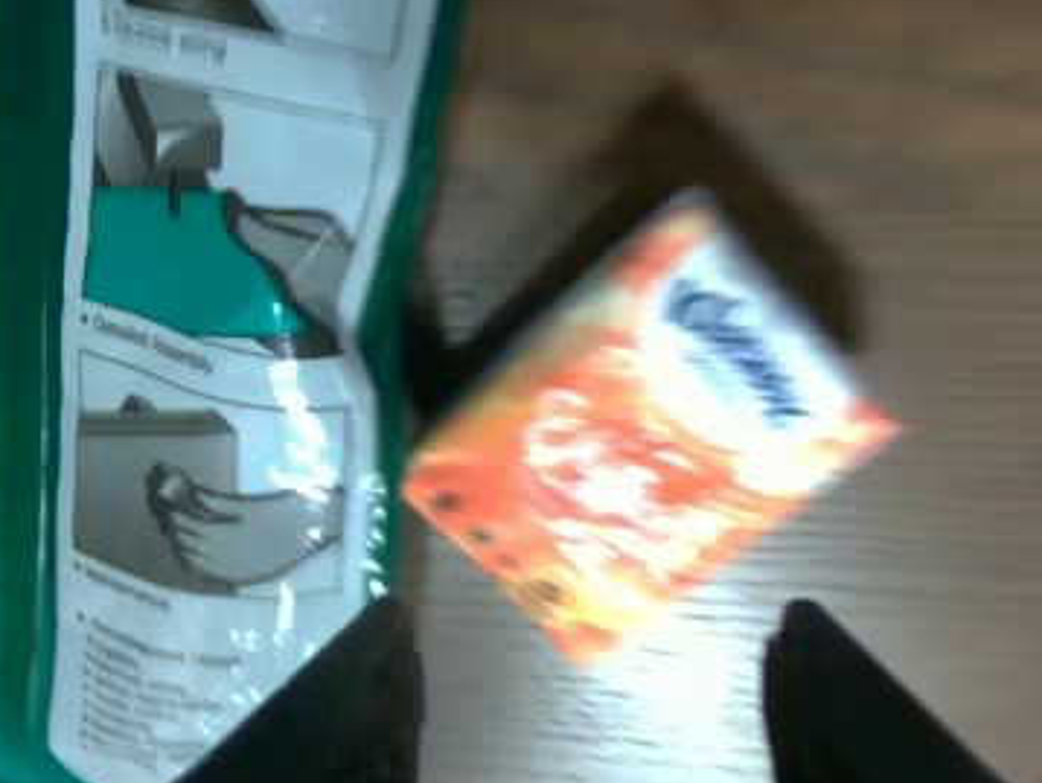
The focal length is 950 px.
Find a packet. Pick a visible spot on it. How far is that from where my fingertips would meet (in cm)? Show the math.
Where the fingertips would meet: at (574, 649), depth: about 9.5 cm
Packet: at (670, 417), depth: about 15.5 cm
Forward = object depth - fingertip depth = 15.5 - 9.5 = 6.0 cm
Right of the fingertips: about 1.5 cm
Down from the fingertips: about -1.7 cm
Total distance = sqrt(forward^2 + right^2 + down^2) = sqrt(6.0^2 + 1.5^2 + (-1.7)^2) = 6.4 cm
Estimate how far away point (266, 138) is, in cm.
14.3
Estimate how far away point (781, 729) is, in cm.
8.6
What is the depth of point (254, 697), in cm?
17.3
